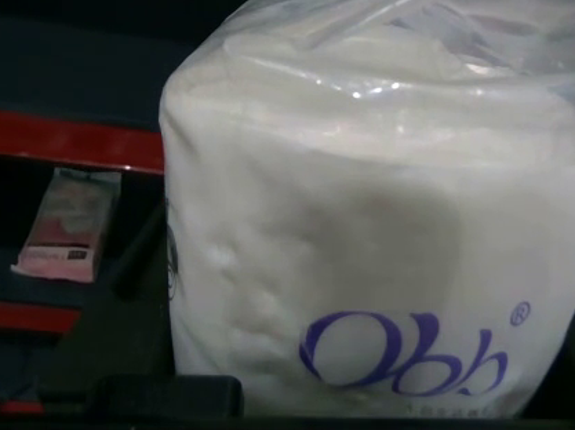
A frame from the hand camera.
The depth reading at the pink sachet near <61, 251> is 28 in.
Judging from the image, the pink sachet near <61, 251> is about 8 in long.
